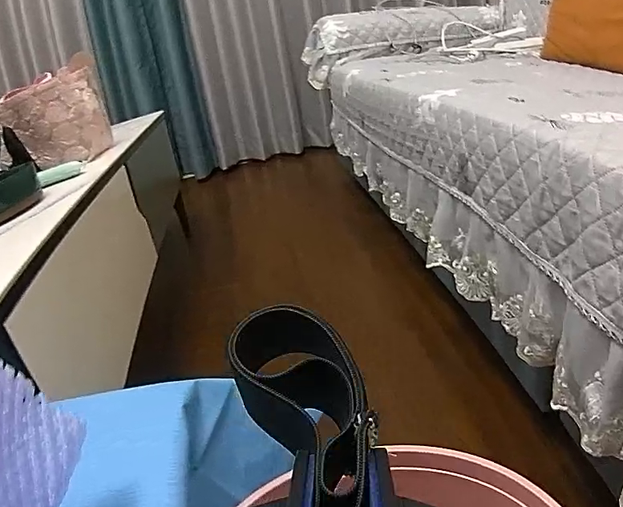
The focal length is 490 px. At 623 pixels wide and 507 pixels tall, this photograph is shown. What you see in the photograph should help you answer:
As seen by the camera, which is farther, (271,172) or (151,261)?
(271,172)

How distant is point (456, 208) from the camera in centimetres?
71.4

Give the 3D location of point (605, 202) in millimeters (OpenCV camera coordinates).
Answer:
(254, -55, 377)

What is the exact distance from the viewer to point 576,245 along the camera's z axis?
0.425m

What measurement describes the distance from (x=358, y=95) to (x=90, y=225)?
0.793m

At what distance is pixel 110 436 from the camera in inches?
12.78

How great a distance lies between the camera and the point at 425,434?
666 mm

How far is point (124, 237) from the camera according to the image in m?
0.770

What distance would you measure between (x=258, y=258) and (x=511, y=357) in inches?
31.01

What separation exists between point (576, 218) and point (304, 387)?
15.51 inches

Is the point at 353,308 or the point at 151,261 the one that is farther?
the point at 353,308

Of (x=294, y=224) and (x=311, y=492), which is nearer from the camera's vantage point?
(x=311, y=492)

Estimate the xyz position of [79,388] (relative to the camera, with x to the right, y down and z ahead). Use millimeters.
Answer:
(-248, 133, 468)

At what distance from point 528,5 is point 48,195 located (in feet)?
4.985

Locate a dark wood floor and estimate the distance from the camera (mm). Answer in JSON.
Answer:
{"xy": [306, 269], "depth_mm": 1203}

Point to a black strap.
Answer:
(293,374)

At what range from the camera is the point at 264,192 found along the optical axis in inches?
71.23

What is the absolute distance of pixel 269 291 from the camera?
3.724 feet

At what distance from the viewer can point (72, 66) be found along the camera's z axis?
844 mm
